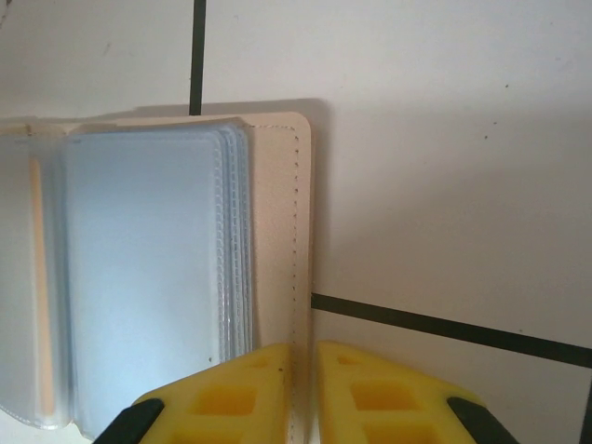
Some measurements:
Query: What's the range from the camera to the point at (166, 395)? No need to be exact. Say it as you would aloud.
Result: sixty-five millimetres
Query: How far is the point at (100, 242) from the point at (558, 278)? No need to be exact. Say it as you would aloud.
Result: one hundred sixteen millimetres
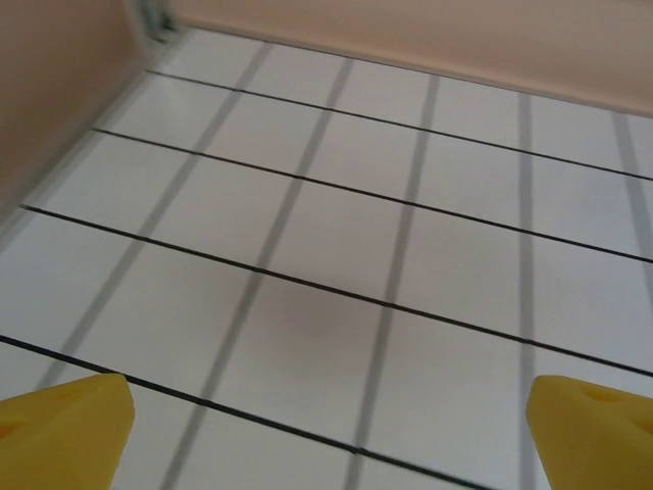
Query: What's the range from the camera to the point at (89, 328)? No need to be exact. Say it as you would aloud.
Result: two hundred seventy-five millimetres
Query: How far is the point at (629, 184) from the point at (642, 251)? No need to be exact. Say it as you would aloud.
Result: seventy-seven millimetres
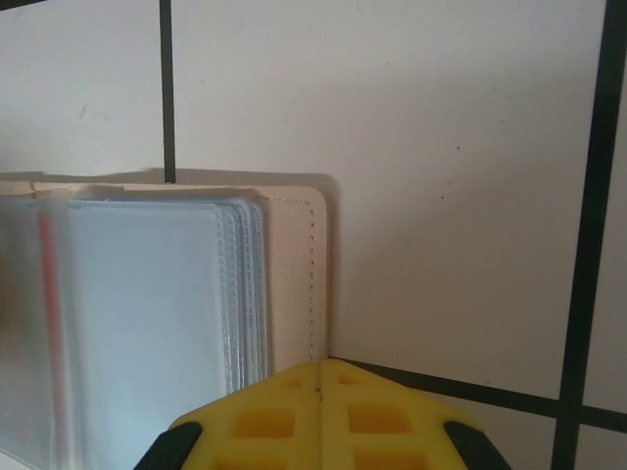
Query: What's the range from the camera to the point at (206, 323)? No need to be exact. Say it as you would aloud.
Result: ninety-seven millimetres
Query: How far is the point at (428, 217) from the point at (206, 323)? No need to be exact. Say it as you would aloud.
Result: fifty-nine millimetres
